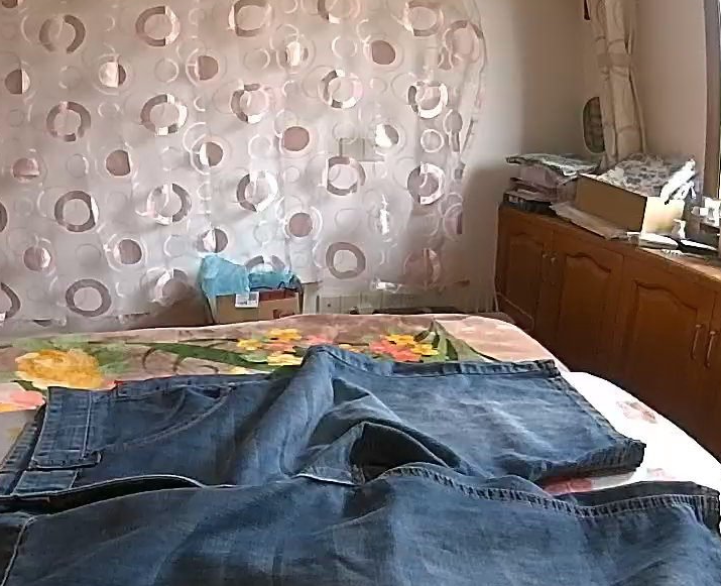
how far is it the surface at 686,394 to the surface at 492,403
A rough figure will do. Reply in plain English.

A straight line from the surface at 686,394 to the surface at 492,403 would be 1.3 meters long.

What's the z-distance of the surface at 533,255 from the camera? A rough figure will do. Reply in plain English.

The surface at 533,255 appears at a camera distance of 2.3 meters.

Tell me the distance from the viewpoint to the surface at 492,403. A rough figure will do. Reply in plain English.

The depth of the surface at 492,403 is 0.6 meters.

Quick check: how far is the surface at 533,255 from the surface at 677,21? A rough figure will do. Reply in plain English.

The straight-line distance between the surface at 533,255 and the surface at 677,21 is 1.1 meters.

